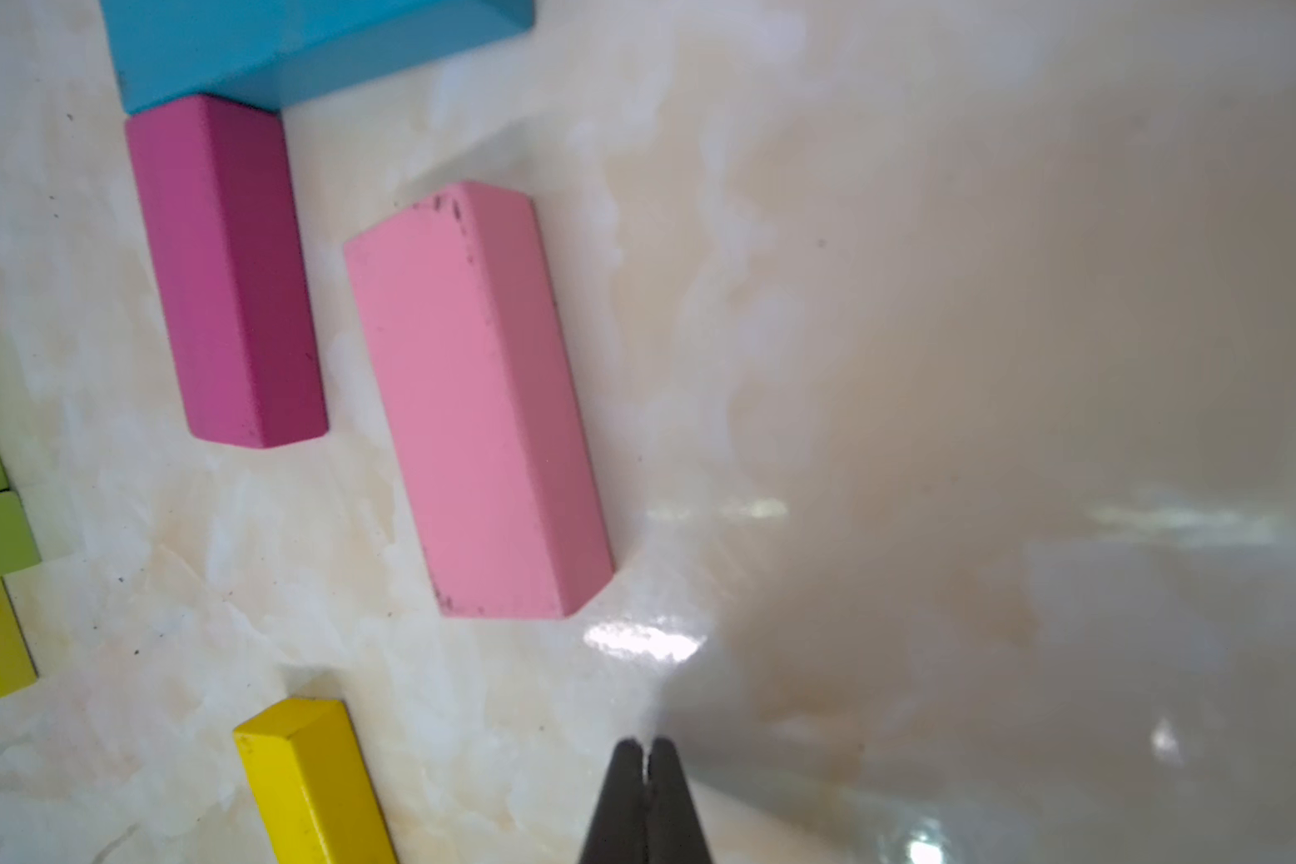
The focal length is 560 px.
Now determine: the pink block @ 478,396 or the magenta block @ 228,267, which is farther from the camera? Answer in JSON.
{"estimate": "magenta block"}
Not the length, the width: how wide is the pink block @ 478,396? Use centimeters. Answer in JSON.
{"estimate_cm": 3.0}
